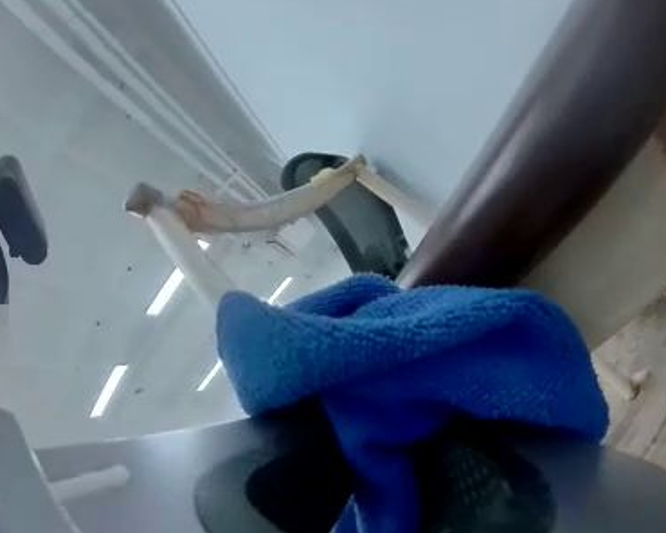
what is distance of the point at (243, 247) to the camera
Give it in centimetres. 450.4 centimetres
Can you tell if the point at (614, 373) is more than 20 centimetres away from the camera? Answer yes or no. yes
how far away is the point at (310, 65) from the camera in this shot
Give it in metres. 0.783 metres
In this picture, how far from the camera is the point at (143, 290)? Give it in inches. 144.8 inches
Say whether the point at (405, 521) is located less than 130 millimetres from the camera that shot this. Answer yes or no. yes
